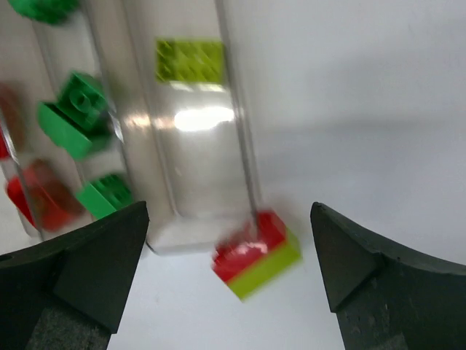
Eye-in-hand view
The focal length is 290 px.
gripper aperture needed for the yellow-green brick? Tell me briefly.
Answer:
29mm
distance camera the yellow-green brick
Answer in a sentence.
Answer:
The camera is 200mm from the yellow-green brick.
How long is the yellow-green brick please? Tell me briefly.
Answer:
47mm, roughly.
